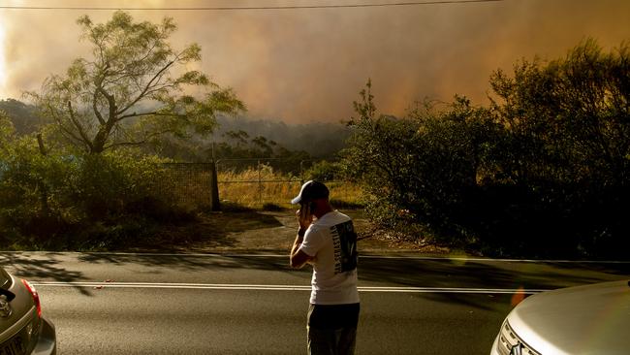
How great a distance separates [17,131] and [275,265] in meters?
12.4

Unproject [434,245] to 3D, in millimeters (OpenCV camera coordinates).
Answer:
(3046, 1739, 13336)

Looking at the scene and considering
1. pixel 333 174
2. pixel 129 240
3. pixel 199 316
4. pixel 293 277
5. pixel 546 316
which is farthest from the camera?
pixel 333 174

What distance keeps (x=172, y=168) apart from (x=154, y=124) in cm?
291

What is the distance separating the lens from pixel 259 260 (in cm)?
1096

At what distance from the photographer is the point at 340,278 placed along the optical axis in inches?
145

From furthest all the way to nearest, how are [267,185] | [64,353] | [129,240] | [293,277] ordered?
[267,185]
[129,240]
[293,277]
[64,353]

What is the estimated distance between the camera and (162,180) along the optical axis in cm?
1847

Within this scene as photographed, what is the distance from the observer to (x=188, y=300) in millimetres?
7449

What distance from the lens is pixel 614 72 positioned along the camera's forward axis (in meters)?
14.4

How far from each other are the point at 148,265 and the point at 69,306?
3309mm

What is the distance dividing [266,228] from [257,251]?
3.63 meters

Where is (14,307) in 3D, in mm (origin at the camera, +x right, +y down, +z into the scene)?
(-2069, 896, 3604)

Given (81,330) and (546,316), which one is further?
(81,330)

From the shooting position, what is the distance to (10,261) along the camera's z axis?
35.3 feet

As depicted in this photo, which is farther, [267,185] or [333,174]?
[267,185]

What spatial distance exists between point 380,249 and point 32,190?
10908mm

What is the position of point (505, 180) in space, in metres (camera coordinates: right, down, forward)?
(5.45, 0.10, 15.01)

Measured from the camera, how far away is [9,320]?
11.4ft

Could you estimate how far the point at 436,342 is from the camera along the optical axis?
557cm

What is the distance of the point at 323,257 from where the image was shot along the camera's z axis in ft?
12.1

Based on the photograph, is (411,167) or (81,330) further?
(411,167)

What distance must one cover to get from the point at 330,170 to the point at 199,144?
7.27 meters
